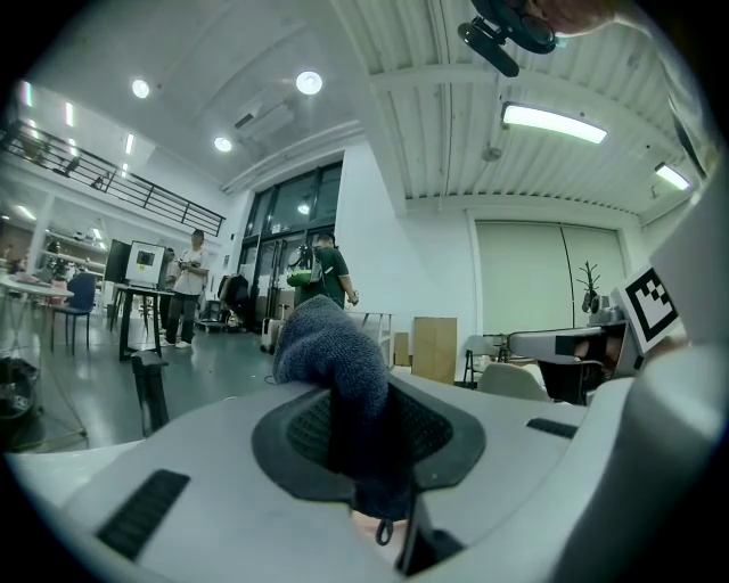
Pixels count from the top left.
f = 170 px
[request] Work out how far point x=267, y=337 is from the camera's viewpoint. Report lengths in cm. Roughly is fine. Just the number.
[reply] 244
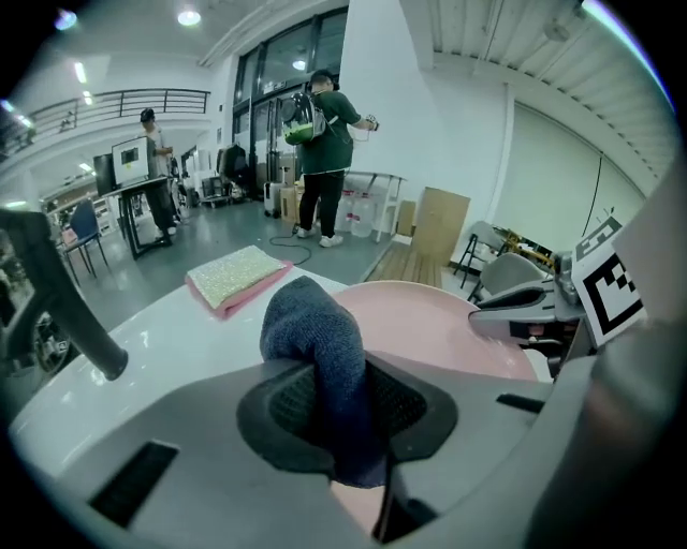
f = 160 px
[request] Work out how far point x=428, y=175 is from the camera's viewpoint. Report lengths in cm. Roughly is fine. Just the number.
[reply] 183
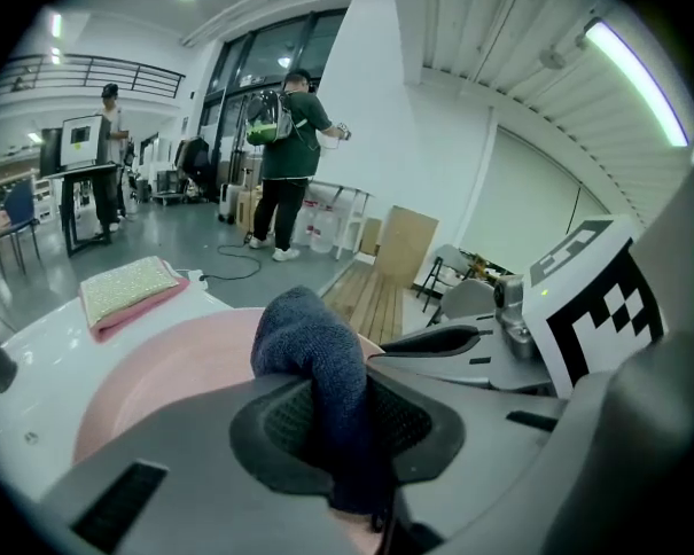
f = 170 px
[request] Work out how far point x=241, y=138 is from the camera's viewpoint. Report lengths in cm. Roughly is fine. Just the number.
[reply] 259
